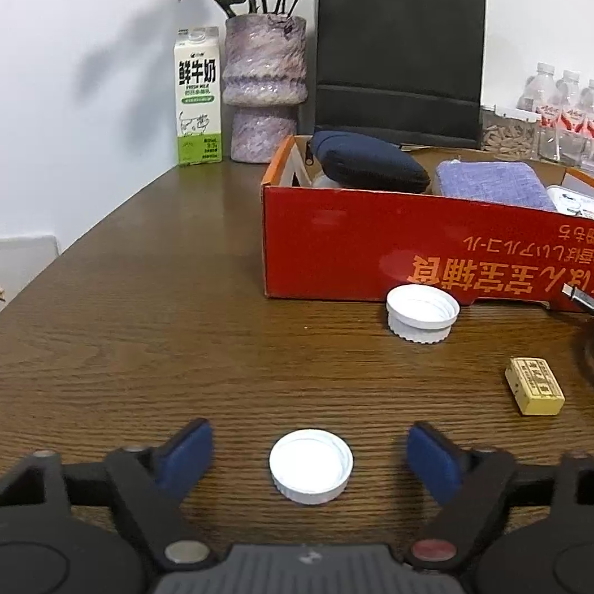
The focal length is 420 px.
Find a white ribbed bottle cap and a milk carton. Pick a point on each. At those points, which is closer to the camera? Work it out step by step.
White ribbed bottle cap: pixel (310, 463), depth: about 15.1 cm
Milk carton: pixel (197, 62), depth: about 56.1 cm
Comparison: 15.1 < 56.1
Closer: white ribbed bottle cap
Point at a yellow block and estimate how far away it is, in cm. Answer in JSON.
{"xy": [530, 378], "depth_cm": 18.8}
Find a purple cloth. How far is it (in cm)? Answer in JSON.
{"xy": [514, 185], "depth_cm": 34.7}
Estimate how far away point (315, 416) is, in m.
0.186
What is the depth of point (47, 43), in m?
0.593
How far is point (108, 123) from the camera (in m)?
0.700
